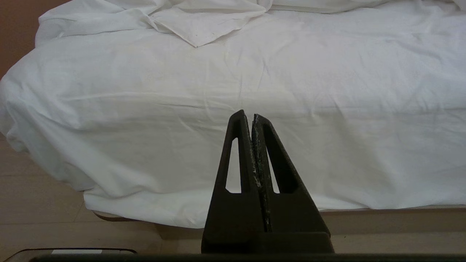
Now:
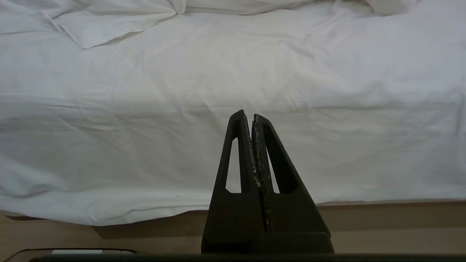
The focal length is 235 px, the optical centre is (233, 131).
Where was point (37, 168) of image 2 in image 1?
[136, 169]
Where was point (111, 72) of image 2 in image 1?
[233, 71]
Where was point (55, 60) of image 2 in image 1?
[171, 58]
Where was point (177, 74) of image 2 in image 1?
[304, 73]
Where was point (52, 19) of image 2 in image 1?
[149, 16]
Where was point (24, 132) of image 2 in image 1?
[138, 132]
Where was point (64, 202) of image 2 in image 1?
[158, 204]
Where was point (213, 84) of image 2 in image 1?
[343, 85]
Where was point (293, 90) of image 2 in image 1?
[426, 91]
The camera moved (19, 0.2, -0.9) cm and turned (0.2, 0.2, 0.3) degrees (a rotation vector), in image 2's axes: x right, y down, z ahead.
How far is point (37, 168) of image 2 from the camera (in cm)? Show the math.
Same point in image 1: (136, 169)
Lens distortion: small
With the camera's turn undone = (136, 169) rotated by (-0.2, -0.2, -0.3) degrees = (135, 170)
Disparity in x = 135 - 37 = 98 px
Pixels from centre = 135 - 233 = -98 px
Depth = (focal length * move right - pixels from centre * move ahead) / disparity = (235 * 19 - (-98) * (-0.9)) / 98 = (4465 - 88.2) / 98 = 4376.8 / 98 = 44.7 cm
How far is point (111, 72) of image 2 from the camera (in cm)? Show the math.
Same point in image 1: (233, 71)
Lens distortion: small
With the camera's turn undone = (233, 71) rotated by (-0.2, -0.2, -0.3) degrees = (232, 72)
Disparity in x = 232 - 111 = 121 px
Pixels from centre = 232 - 233 = -1 px
Depth = (focal length * move right - pixels from centre * move ahead) / disparity = (235 * 19 - (-1) * (-0.9)) / 121 = (4465 - 0.9) / 121 = 4464.1 / 121 = 36.9 cm
